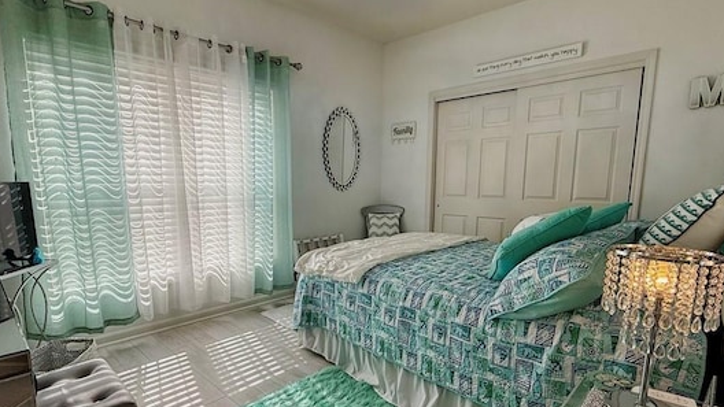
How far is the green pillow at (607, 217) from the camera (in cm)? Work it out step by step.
Edge pixels: (583, 233), (631, 203)
Real size ≈ 34.0 cm
Apparent size = √((631 - 583)² + (233 - 203)²) = 57 px
Focal length ≈ 370 px
Distance from the camera = focal length · real size / apparent size = 370 · 34.0 / 57 = 220.7 cm
